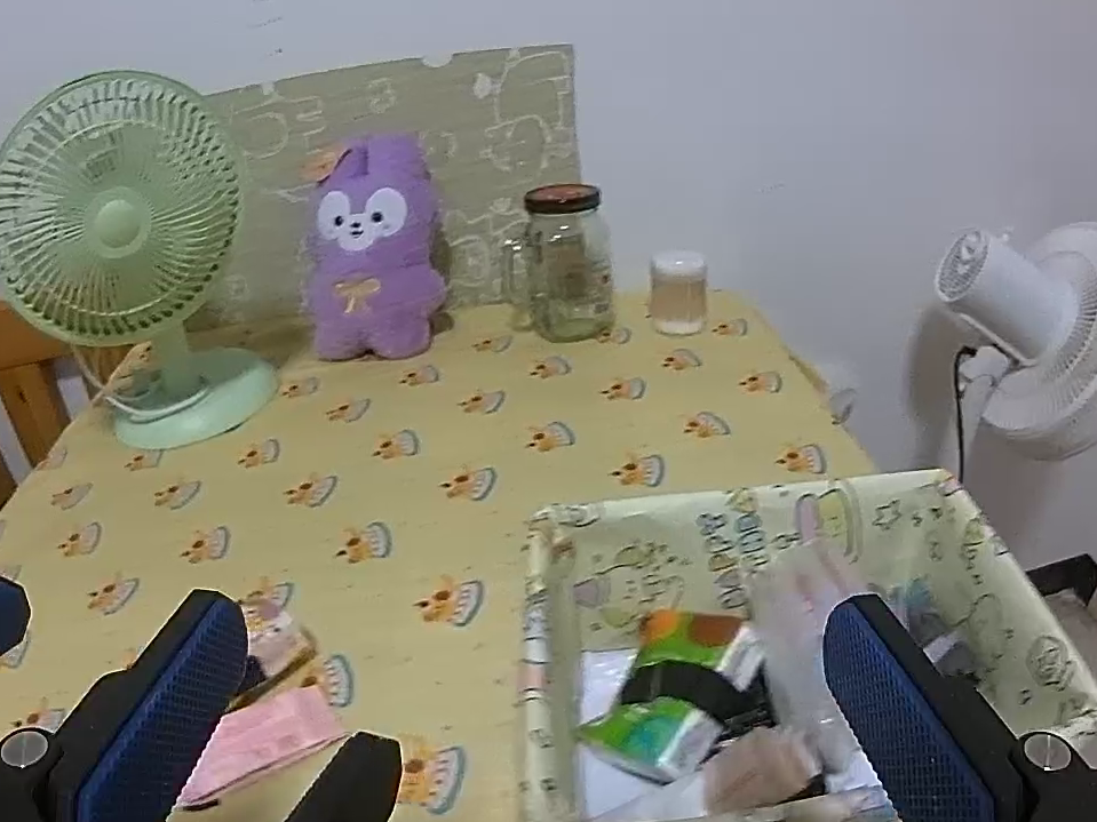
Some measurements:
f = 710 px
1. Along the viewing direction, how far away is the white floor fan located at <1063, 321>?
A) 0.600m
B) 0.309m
A
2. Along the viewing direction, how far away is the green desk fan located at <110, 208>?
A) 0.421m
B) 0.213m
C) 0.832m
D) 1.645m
A
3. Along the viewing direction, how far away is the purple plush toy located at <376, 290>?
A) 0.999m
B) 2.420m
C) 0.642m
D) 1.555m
C
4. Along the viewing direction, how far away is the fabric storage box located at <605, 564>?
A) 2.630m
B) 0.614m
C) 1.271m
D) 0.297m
D
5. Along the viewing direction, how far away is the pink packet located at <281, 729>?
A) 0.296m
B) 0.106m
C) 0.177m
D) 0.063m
A
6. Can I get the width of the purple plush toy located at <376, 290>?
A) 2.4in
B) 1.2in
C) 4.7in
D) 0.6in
C
